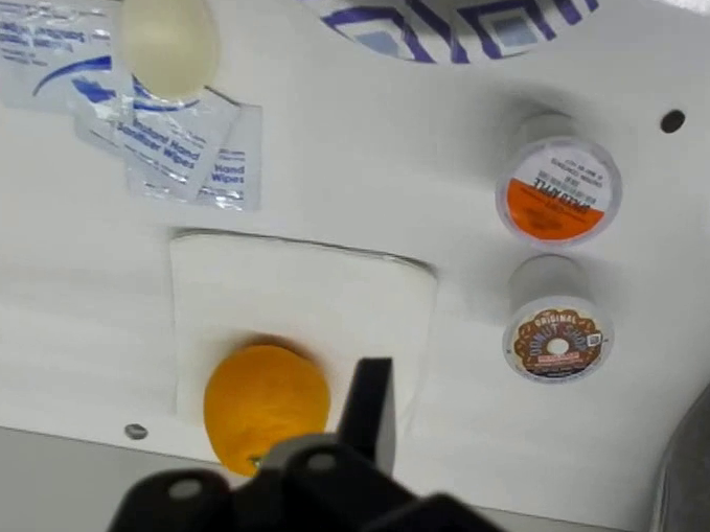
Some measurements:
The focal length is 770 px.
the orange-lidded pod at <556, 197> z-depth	11.6 in
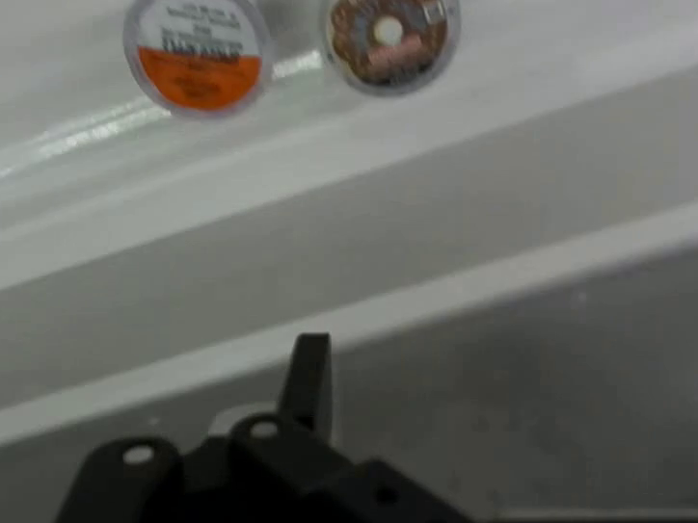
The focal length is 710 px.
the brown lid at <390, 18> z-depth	9.4 in
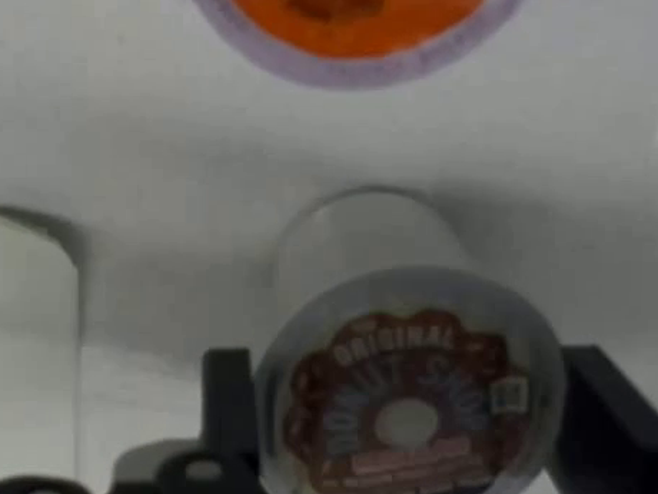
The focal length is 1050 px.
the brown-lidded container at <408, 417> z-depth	6.2 in
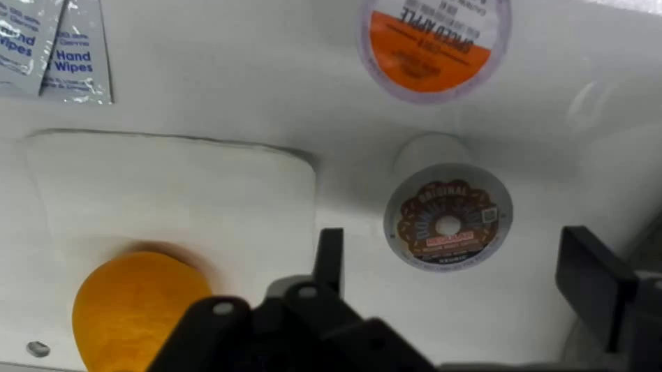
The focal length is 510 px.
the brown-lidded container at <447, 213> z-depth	7.6 in
